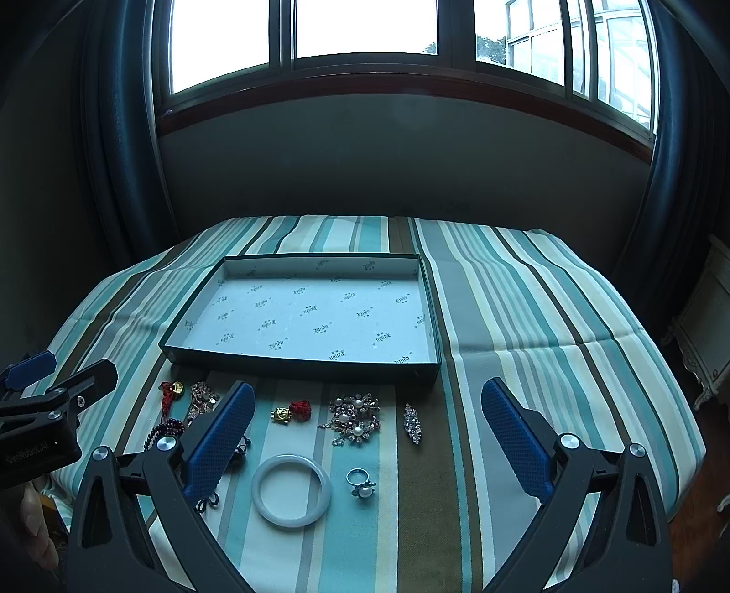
Input: From the camera, how far is the point at (553, 263)? I need it in metres.
Output: 0.499 meters
Input: Quick one: depth of the point at (380, 182)? I need it in metres.
Output: 0.828 meters
Input: The point at (488, 119) from the point at (380, 182), distance? I need it in metres.
Output: 0.414 meters
Input: In this picture, how far from the camera is the point at (456, 412)? I need it in metres.
Output: 0.253 meters
Input: Depth of the point at (488, 119) from the viewer? I need it in metres.
Output: 0.662 meters
